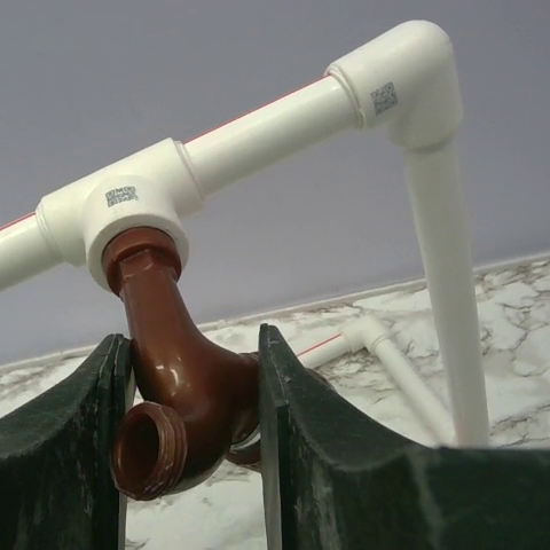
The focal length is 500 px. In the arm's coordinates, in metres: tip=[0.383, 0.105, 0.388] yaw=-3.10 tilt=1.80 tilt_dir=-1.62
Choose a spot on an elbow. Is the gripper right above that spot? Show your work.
Elbow: at (402, 80)
Going straight down, the gripper lands at: (196, 340)
Offset right in the picture: about 0.093 m
Offset up in the picture: about 0.093 m
Picture right, in the arm's axes = (cos(yaw), sin(yaw)) = (cos(-3.10), sin(-3.10)) = (-0.999, -0.042)
Picture up, in the arm's axes = (-sin(yaw), cos(yaw)) = (0.042, -0.999)
Move = offset right * picture right + offset up * picture up = 0.093 * (-0.999, -0.042) + 0.093 * (0.042, -0.999) = (-0.089, -0.097) m
Target = tip + move = (0.383, 0.105) + (-0.089, -0.097) = (0.294, 0.008) m
Distance to move = sqrt((-0.089)^2 + (-0.097)^2) = 0.132 m
Lined up (within 0.02 m)? 0.132 >= 0.02, so no
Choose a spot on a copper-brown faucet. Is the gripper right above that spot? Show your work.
Copper-brown faucet: at (178, 356)
Going straight down, the gripper lands at: (196, 340)
Offset right in the picture: about -0.003 m
Offset up in the picture: about -0.013 m
Picture right, in the arm's axes = (cos(yaw), sin(yaw)) = (cos(-3.10), sin(-3.10)) = (-0.999, -0.042)
Picture up, in the arm's axes = (-sin(yaw), cos(yaw)) = (0.042, -0.999)
Move = offset right * picture right + offset up * picture up = -0.003 * (-0.999, -0.042) + (-0.013) * (0.042, -0.999) = (0.002, 0.013) m
Target = tip + move = (0.383, 0.105) + (0.002, 0.013) = (0.385, 0.118) m
Distance to move = sqrt(0.002^2 + 0.013^2) = 0.013 m
Lined up (within 0.02 m)? 0.013 < 0.02, so yes
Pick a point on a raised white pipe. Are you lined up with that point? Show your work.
Raised white pipe: at (266, 114)
Going straight down, the gripper lands at: (196, 340)
Offset right in the picture: about 0.039 m
Offset up in the picture: about 0.091 m
Picture right, in the arm's axes = (cos(yaw), sin(yaw)) = (cos(-3.10), sin(-3.10)) = (-0.999, -0.042)
Picture up, in the arm's axes = (-sin(yaw), cos(yaw)) = (0.042, -0.999)
Move = offset right * picture right + offset up * picture up = 0.039 * (-0.999, -0.042) + 0.091 * (0.042, -0.999) = (-0.035, -0.093) m
Target = tip + move = (0.383, 0.105) + (-0.035, -0.093) = (0.348, 0.012) m
Distance to move = sqrt((-0.035)^2 + (-0.093)^2) = 0.099 m
Lined up (within 0.02 m)? 0.099 >= 0.02, so no
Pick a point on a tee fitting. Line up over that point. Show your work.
Tee fitting: at (127, 211)
Going straight down, the gripper lands at: (196, 340)
Offset right in the picture: about -0.016 m
Offset up in the picture: about 0.044 m
Picture right, in the arm's axes = (cos(yaw), sin(yaw)) = (cos(-3.10), sin(-3.10)) = (-0.999, -0.042)
Picture up, in the arm's axes = (-sin(yaw), cos(yaw)) = (0.042, -0.999)
Move = offset right * picture right + offset up * picture up = -0.016 * (-0.999, -0.042) + 0.044 * (0.042, -0.999) = (0.018, -0.043) m
Target = tip + move = (0.383, 0.105) + (0.018, -0.043) = (0.401, 0.062) m
Distance to move = sqrt(0.018^2 + (-0.043)^2) = 0.047 m
Already lined up (within 0.02 m)? 0.047 >= 0.02, so no
